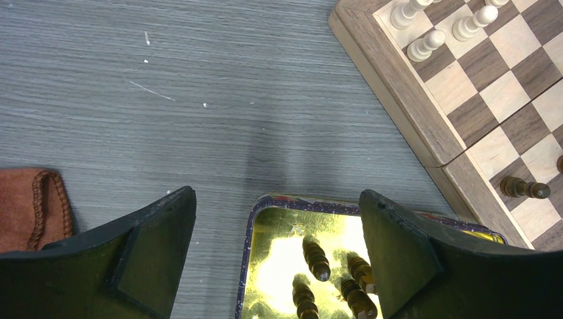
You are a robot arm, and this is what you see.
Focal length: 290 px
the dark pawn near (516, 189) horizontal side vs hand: right
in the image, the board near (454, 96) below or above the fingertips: above
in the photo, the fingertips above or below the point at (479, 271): above
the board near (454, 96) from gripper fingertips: 16 centimeters
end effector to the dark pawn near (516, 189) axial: 3 centimeters
